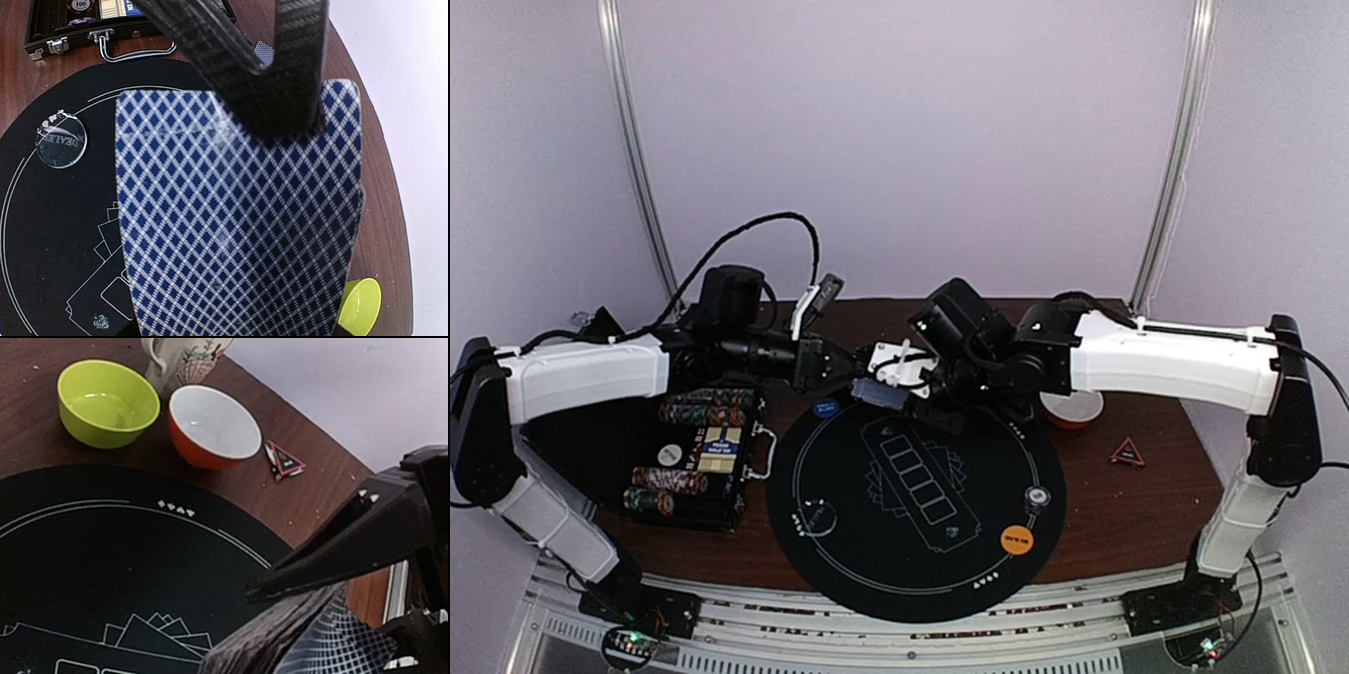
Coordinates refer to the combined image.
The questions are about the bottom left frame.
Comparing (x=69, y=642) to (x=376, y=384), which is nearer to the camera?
(x=69, y=642)

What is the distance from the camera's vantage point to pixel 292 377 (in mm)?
710

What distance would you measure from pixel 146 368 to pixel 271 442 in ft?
0.695

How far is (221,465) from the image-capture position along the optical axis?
1.448 ft

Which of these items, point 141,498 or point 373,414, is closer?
point 141,498

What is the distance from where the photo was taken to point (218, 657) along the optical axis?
111 millimetres

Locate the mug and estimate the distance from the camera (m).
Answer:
[192,338], 0.447 m

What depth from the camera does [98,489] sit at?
1.266 ft

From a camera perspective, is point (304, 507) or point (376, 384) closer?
point (304, 507)

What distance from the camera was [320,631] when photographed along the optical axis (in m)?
0.128

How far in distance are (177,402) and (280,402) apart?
27.8cm

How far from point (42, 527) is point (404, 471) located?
297 millimetres

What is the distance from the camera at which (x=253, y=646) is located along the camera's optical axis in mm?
108

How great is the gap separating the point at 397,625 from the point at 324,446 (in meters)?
0.519

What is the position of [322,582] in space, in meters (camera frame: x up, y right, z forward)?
(-0.027, 0.034, 0.137)

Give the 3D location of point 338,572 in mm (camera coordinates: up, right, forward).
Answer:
(-23, 40, 134)

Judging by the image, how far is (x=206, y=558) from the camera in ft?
1.304

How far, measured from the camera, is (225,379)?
2.080ft
